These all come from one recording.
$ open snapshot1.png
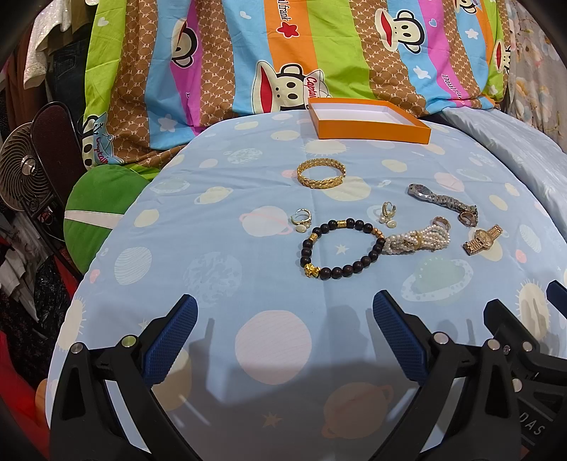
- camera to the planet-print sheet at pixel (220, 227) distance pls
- Estimated at 19.9 centimetres.
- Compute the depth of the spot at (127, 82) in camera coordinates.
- The camera is 36.2 centimetres from the spot at (127, 82).
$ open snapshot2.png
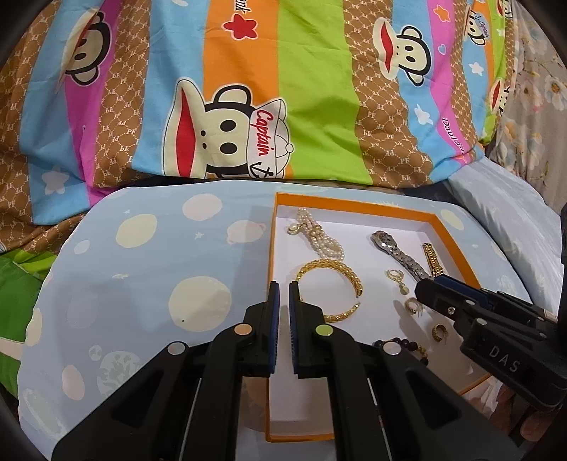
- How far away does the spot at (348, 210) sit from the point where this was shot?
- That's 22.9 centimetres.
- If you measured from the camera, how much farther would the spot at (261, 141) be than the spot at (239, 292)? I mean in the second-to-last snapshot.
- The spot at (261, 141) sits 18.8 centimetres further back.
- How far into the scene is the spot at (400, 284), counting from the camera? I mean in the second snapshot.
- 18.2 centimetres or so.
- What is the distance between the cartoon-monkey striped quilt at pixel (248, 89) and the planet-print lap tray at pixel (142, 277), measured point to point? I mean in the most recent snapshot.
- Straight line: 31.4 centimetres.
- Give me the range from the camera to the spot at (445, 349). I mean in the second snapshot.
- Estimated at 12.9 centimetres.
